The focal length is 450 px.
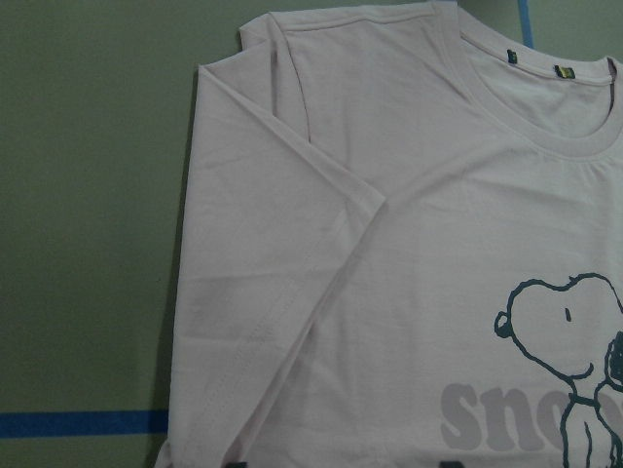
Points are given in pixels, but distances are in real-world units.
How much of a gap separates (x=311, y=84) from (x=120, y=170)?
0.418 feet

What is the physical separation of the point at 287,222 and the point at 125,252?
0.086 meters

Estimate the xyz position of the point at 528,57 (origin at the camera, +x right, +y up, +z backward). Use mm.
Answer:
(172, 143, -360)

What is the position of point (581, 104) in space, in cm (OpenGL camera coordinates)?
(21.9, 10.7, -36.6)

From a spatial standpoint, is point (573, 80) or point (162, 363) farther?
point (573, 80)

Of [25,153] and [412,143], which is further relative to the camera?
[412,143]

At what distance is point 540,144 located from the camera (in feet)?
1.110

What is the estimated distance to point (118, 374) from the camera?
0.209 metres

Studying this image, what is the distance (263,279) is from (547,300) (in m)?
0.195

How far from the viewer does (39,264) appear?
0.689 ft

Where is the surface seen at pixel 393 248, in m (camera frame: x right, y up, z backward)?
(0.050, -0.007, -0.275)

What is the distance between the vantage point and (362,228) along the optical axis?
10.67 inches

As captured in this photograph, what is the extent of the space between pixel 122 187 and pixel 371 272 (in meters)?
0.144

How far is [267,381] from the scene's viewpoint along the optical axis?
0.227m

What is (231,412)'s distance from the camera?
0.217 metres

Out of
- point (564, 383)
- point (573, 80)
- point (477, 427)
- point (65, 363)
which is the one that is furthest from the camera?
point (573, 80)

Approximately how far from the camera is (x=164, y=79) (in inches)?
10.00

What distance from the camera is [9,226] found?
0.688ft

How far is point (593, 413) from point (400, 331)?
14.6 cm

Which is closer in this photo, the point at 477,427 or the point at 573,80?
the point at 477,427

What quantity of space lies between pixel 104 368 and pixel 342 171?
0.545 ft

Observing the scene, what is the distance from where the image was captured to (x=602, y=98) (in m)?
0.376

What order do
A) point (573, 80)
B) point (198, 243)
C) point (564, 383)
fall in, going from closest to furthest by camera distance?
point (198, 243) → point (564, 383) → point (573, 80)
